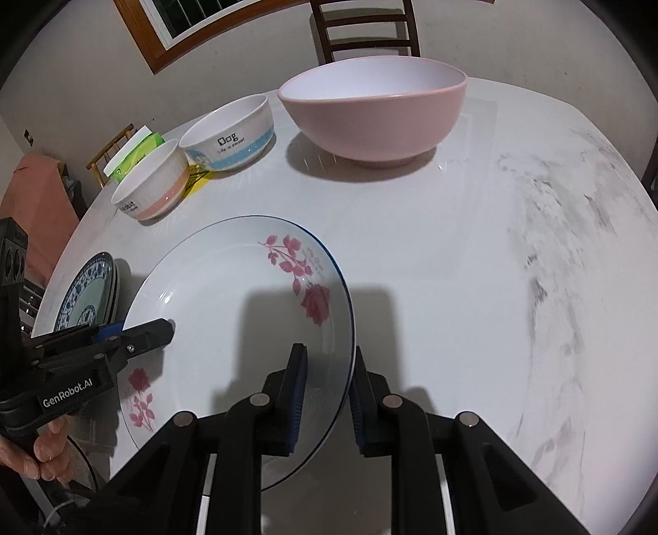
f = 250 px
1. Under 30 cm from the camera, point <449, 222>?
Yes.
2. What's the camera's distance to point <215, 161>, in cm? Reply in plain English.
From where the picture was taken, point <215, 161> is about 22.6 cm away.
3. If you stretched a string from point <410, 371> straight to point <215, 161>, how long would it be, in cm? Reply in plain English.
From point <410, 371> to point <215, 161> it is 25.8 cm.
